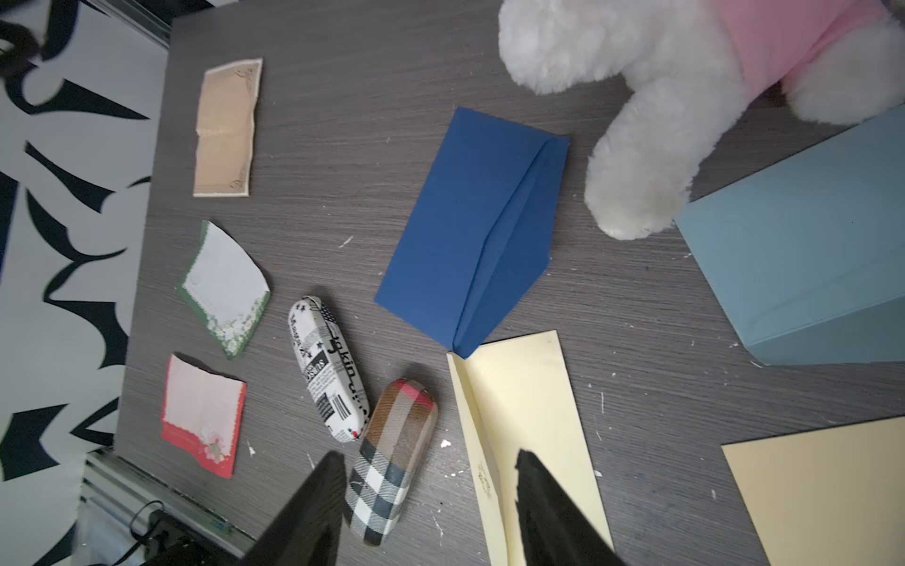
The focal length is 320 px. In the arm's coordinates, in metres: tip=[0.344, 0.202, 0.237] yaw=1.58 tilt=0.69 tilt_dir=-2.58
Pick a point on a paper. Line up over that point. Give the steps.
Paper: at (510, 384)
Where the gripper would land: (532, 370)
Error right in the picture ≈ -0.021 m
Error up in the picture ≈ -0.013 m
Picture right, in the arm's axes = (cos(yaw), sin(yaw)) = (cos(1.58), sin(1.58)) = (-0.009, 1.000)
Picture up, in the arm's axes = (-sin(yaw), cos(yaw)) = (-1.000, -0.009)
Move = error right × picture right + error up × picture up = -0.021 × (-0.009, 1.000) + (-0.013) × (-1.000, -0.009) = (0.013, -0.021) m
New position = tip + move = (0.344, 0.202) + (0.013, -0.021) = (0.357, 0.181) m
Distance to move = √(0.013² + (-0.021)²) = 0.025 m
Lined up to begin with (within 0.02 m)? 0.025 ≥ 0.02, so no
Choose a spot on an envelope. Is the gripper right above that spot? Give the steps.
Envelope: at (469, 260)
Where the gripper would land: (532, 370)
Error right in the picture ≈ -0.060 m
Error up in the picture ≈ 0.102 m
Picture right, in the arm's axes = (cos(yaw), sin(yaw)) = (cos(1.58), sin(1.58)) = (-0.009, 1.000)
Picture up, in the arm's axes = (-sin(yaw), cos(yaw)) = (-1.000, -0.009)
Move = error right × picture right + error up × picture up = -0.060 × (-0.009, 1.000) + 0.102 × (-1.000, -0.009) = (-0.101, -0.061) m
New position = tip + move = (0.344, 0.202) + (-0.101, -0.061) = (0.243, 0.141) m
Distance to move = √((-0.101)² + (-0.061)²) = 0.118 m
Lined up (within 0.02 m)? 0.118 ≥ 0.02, so no
